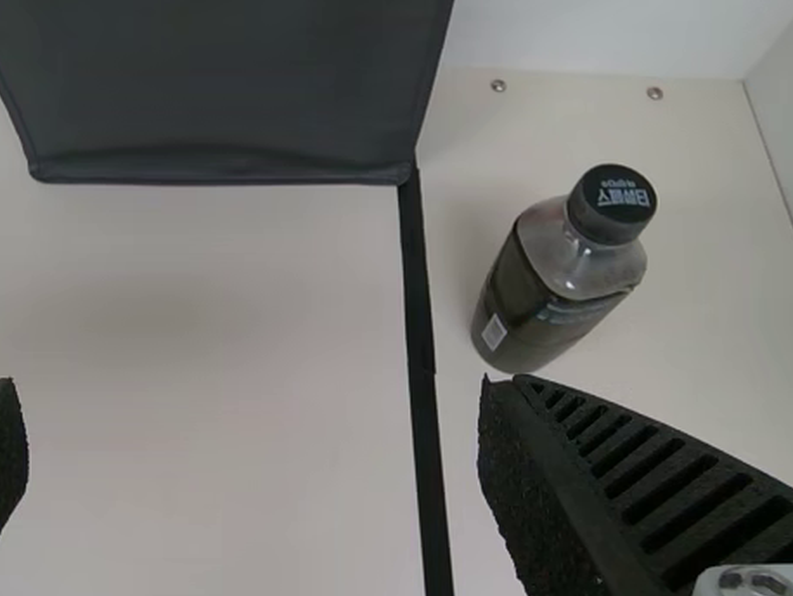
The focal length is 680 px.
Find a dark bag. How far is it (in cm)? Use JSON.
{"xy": [151, 59], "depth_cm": 41.7}
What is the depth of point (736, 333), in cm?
49.9
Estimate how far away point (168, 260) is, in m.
0.501
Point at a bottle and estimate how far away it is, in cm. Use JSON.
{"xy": [570, 262], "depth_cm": 36.3}
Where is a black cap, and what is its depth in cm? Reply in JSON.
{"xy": [613, 201], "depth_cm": 33.6}
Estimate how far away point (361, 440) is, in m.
0.450
